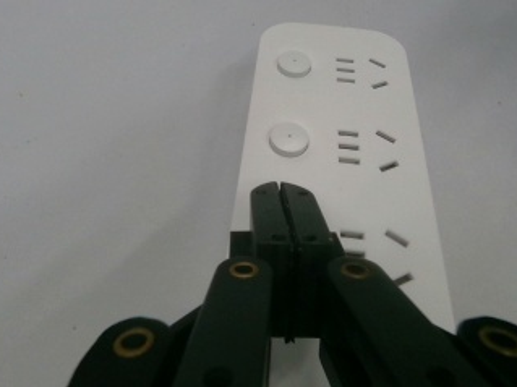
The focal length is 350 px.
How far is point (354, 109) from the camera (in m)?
0.139
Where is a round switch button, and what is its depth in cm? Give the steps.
Location: (289, 140)
Endpoints: (269, 139), (308, 139)
Span in pixels = 308 - 269 = 39 px
True span ≈ 1.4 cm
Distance from the camera = focal length × true span / span in pixels = 350 × 1.4 / 39 = 12.6 cm
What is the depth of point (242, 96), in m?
0.182
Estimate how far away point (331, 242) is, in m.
0.079
